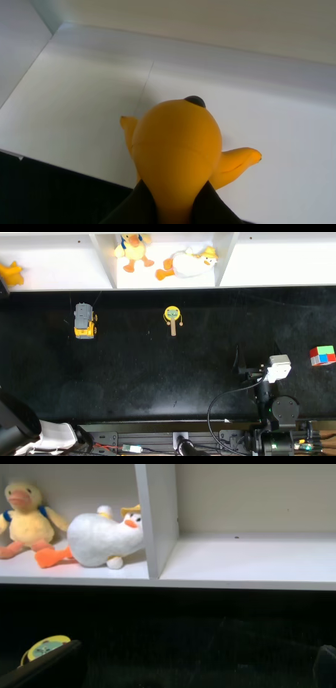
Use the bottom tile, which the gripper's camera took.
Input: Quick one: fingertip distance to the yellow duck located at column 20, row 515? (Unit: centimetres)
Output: approx. 44.4 centimetres
